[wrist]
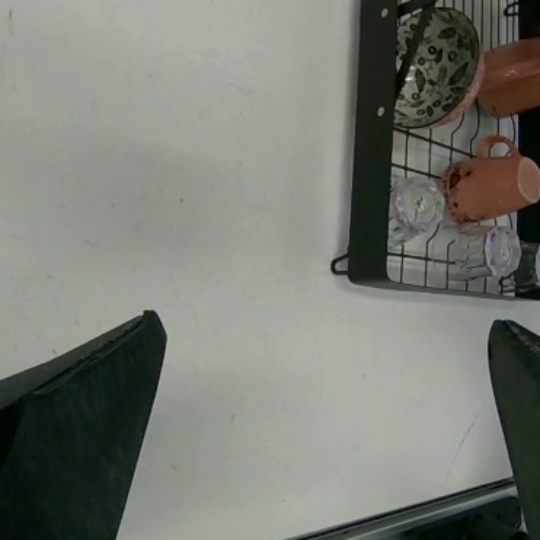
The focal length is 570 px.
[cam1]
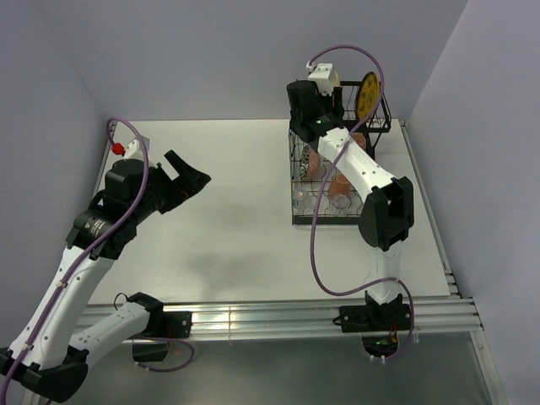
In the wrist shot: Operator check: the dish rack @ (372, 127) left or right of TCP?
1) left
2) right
2
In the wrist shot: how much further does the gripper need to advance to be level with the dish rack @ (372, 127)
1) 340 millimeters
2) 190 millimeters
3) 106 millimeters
1
